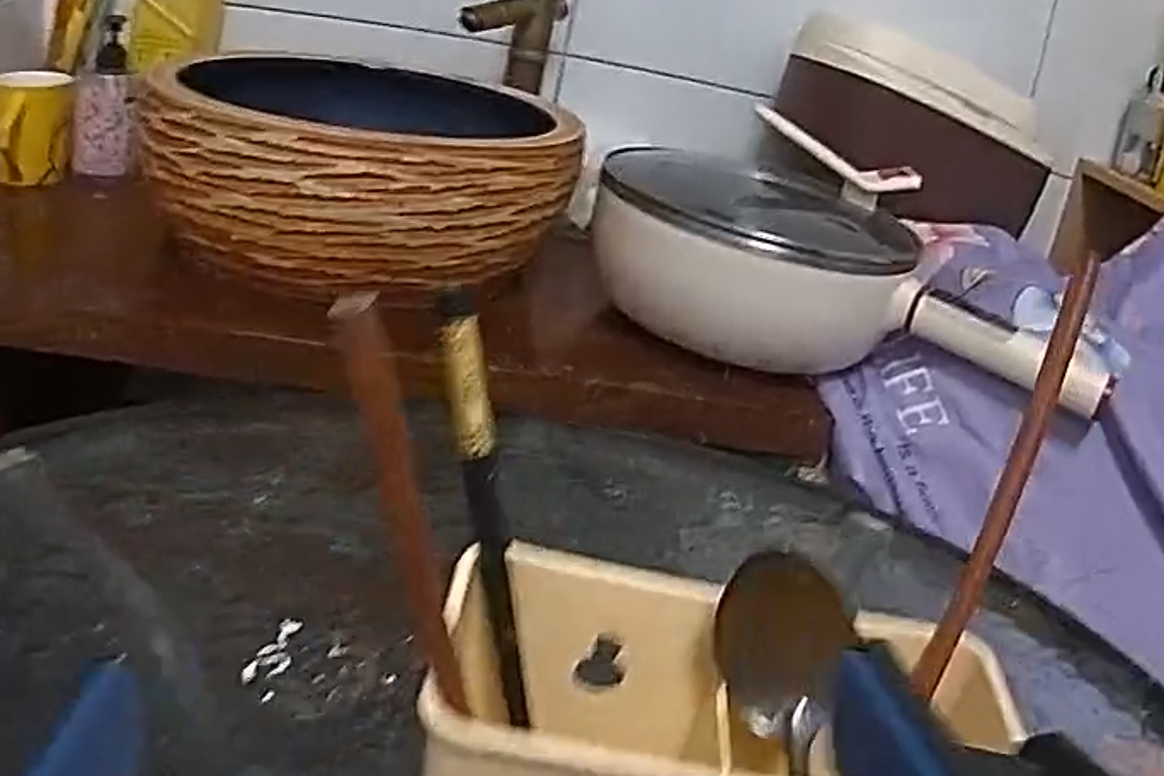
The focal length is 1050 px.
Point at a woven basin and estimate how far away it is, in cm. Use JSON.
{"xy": [363, 191], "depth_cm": 74.1}
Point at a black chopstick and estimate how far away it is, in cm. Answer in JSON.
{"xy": [482, 506], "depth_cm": 25.6}
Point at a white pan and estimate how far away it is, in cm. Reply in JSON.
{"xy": [754, 268], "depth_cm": 76.1}
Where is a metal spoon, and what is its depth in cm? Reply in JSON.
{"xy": [780, 644], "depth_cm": 25.0}
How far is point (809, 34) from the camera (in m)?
1.008
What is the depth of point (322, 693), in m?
0.426
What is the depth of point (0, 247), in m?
0.810
